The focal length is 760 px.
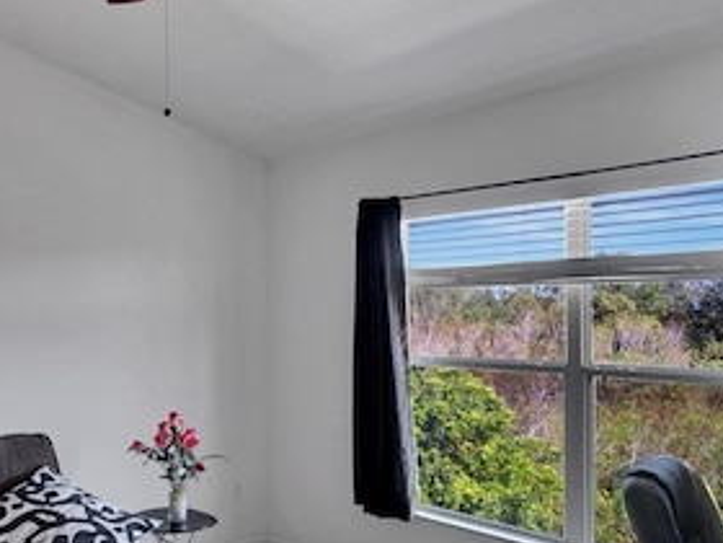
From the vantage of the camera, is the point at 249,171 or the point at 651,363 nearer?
the point at 651,363

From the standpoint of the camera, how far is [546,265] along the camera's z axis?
3.40 m

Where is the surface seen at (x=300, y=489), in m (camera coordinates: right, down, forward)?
(-0.35, 1.24, 4.23)

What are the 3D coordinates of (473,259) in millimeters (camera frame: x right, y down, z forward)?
(475, -36, 3648)

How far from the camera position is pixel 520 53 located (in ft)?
10.2

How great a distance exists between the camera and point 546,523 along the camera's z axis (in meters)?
3.37

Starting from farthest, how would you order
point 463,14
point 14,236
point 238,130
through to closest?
1. point 238,130
2. point 14,236
3. point 463,14

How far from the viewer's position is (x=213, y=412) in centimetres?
416

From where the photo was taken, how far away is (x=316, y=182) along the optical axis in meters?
4.27

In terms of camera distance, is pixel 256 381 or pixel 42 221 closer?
pixel 42 221

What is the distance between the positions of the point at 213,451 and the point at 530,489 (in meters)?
1.70

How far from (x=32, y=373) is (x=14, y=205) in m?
0.81

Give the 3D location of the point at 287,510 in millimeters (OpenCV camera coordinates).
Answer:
(-429, 1385, 4295)

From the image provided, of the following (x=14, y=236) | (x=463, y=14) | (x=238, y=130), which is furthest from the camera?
(x=238, y=130)

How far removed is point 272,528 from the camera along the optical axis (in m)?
4.38

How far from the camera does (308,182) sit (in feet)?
14.2

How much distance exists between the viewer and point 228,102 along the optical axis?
12.5 feet

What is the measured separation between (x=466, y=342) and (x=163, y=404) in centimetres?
157

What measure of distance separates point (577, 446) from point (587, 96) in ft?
4.52

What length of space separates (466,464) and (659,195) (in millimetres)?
1420

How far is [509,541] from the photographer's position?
3.35 metres

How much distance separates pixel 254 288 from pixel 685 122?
233 centimetres

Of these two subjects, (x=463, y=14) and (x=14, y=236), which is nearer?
(x=463, y=14)
